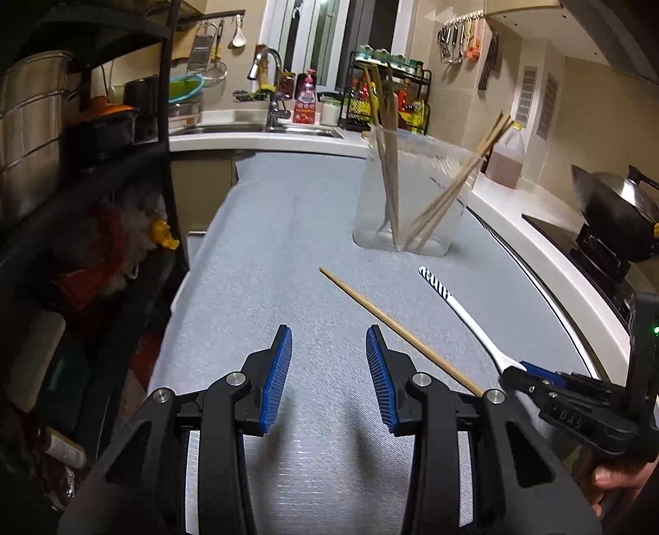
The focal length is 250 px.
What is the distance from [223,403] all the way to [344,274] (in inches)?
8.72

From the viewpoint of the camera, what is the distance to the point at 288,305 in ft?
0.75

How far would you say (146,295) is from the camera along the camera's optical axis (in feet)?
1.98

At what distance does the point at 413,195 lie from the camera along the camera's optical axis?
0.29m

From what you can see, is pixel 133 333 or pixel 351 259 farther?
pixel 133 333

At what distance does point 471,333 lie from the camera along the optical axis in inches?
8.93

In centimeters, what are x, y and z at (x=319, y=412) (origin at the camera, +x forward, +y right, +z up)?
(15.2, -0.7, -9.9)

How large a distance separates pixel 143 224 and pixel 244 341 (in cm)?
76.3

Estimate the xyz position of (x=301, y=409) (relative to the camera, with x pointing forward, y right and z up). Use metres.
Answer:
(0.153, -0.019, -0.097)

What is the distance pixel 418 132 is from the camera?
3.480 ft

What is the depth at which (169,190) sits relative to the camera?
68.1 cm

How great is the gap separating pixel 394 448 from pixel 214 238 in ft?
1.00

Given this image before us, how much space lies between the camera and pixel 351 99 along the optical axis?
0.97 m

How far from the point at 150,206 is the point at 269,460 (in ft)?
2.82

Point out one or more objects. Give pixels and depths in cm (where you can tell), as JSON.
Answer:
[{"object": "spoon", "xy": [465, 312], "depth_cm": 25.1}, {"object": "wok", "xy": [613, 202]}, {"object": "container", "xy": [412, 193], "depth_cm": 29.2}, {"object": "oil jug", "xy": [508, 156], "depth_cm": 66.3}]

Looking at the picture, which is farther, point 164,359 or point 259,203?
point 259,203

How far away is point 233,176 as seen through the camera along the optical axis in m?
0.71

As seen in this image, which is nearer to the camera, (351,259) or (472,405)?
(472,405)
